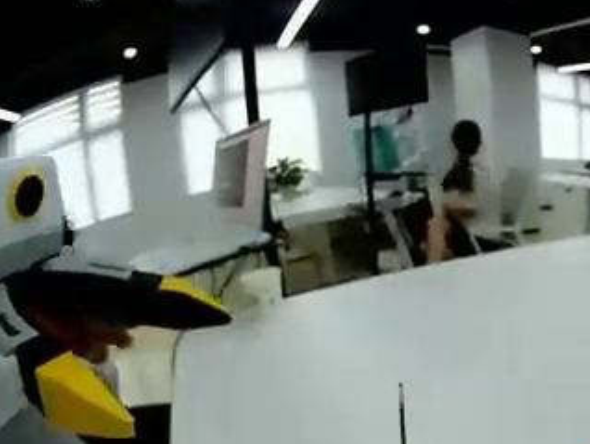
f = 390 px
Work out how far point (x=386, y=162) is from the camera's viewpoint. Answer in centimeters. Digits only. 185.9
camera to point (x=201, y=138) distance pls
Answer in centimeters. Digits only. 435.8
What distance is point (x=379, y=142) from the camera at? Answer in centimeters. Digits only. 187.1
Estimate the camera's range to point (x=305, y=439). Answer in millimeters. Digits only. 342
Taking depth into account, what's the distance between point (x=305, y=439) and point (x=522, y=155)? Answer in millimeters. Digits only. 4438
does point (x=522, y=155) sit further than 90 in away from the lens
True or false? True.
